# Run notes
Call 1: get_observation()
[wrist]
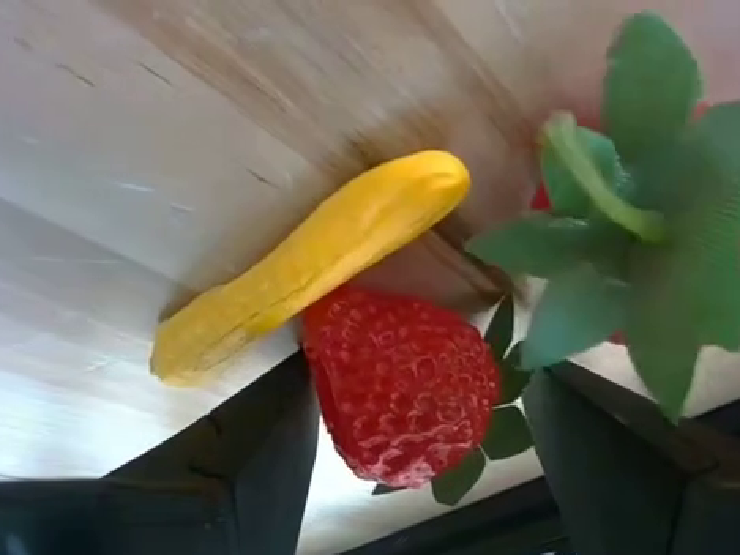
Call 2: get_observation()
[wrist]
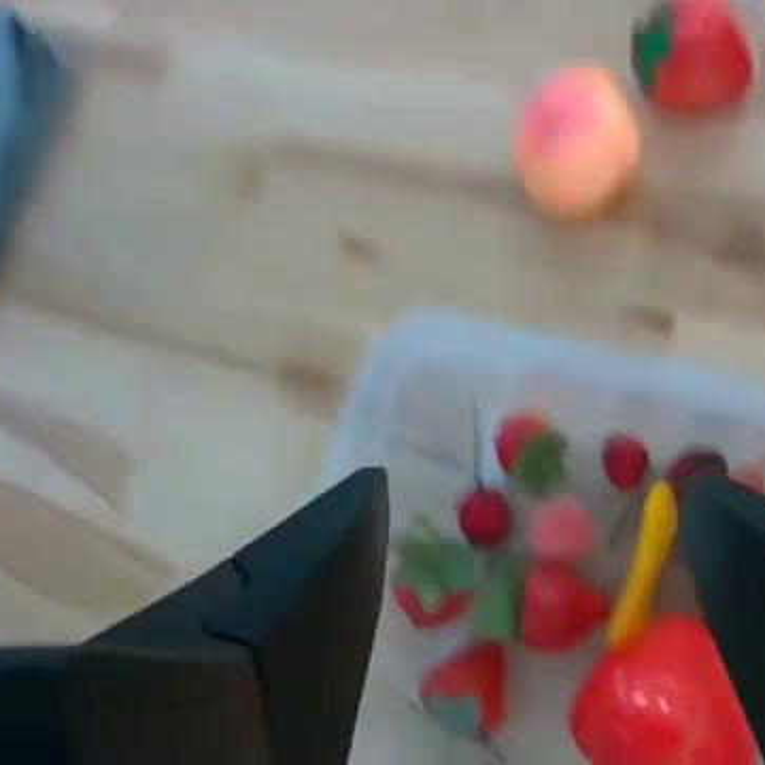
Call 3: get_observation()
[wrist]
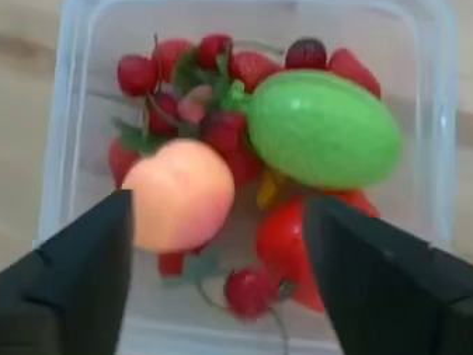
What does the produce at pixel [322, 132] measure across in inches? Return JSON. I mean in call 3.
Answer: {"value_in": 2.0}
